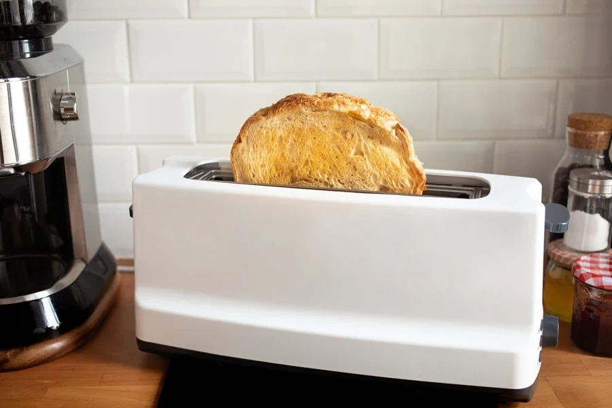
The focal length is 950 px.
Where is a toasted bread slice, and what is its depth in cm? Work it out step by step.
Location: (327, 145)
Edges: (236, 139), (415, 155)
Size in the image = sqrt((415 - 236)^2 + (155 - 139)^2) = 180 px
True size ≈ 16.8 cm
Depth = focal length * true size / size in the image = 950 * 16.8 / 180 = 88.7 cm
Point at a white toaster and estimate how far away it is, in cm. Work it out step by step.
Location: (345, 275)
Edges: (137, 255), (538, 296)
Size in the image = sqrt((538 - 137)^2 + (296 - 255)^2) = 403 px
True size ≈ 35.3 cm
Depth = focal length * true size / size in the image = 950 * 35.3 / 403 = 83.2 cm
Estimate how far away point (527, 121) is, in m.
1.109
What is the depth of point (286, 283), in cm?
84.3
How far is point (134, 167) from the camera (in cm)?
113.1
